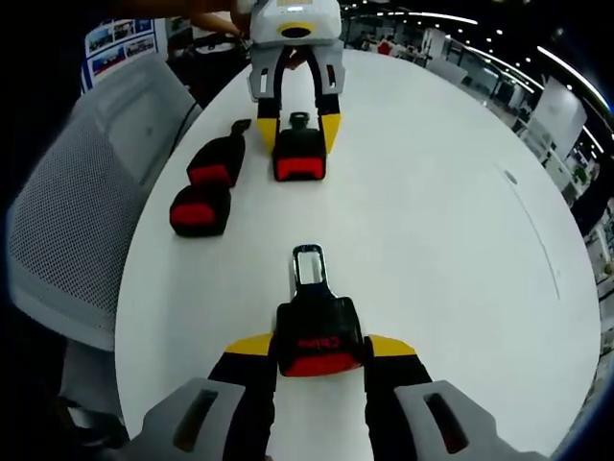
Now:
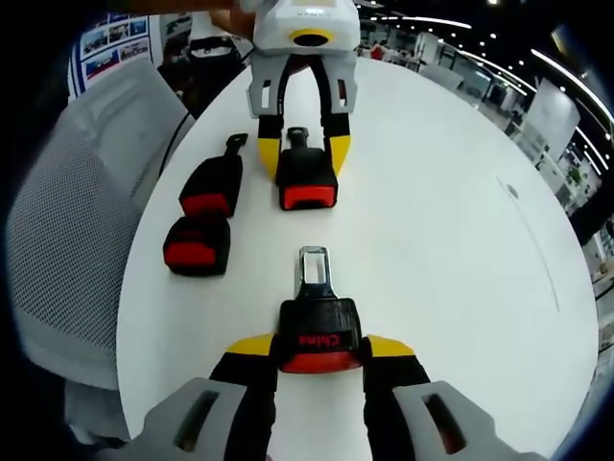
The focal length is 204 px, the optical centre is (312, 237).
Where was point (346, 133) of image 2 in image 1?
[336, 111]
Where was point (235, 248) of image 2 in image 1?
[234, 214]
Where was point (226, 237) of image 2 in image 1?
[227, 203]
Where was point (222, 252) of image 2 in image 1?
[222, 212]
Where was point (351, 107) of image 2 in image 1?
[340, 88]
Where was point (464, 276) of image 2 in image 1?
[455, 247]
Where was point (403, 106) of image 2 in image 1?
[403, 95]
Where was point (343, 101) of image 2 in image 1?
[333, 83]
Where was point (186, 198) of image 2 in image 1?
[193, 169]
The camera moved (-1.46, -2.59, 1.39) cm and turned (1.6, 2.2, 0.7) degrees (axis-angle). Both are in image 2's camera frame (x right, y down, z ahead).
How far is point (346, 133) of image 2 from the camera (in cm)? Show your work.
In image 1: (336, 111)
Lens distortion: too large to triangulate
Estimated depth ≈ 17.9 cm
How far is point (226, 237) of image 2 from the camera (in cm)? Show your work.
In image 1: (227, 203)
Lens distortion: too large to triangulate
Estimated depth ≈ 15.2 cm
